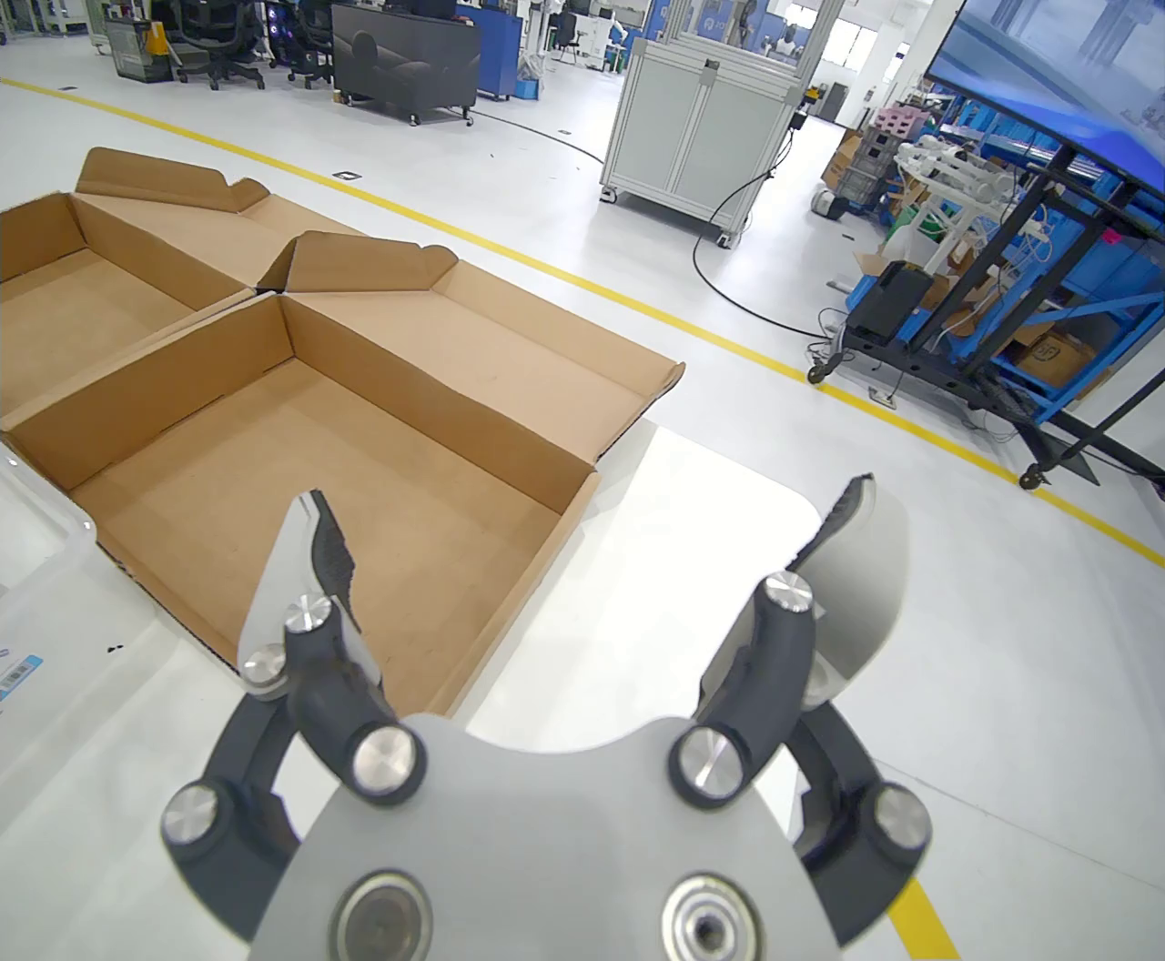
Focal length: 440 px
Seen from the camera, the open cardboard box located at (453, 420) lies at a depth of 14.6 in.
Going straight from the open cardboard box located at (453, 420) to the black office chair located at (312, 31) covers 180.0 in.
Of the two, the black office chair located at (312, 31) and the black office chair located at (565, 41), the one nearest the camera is the black office chair located at (312, 31).
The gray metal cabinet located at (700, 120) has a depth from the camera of 91.4 in.
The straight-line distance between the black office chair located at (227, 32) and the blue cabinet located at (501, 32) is 87.1 in.
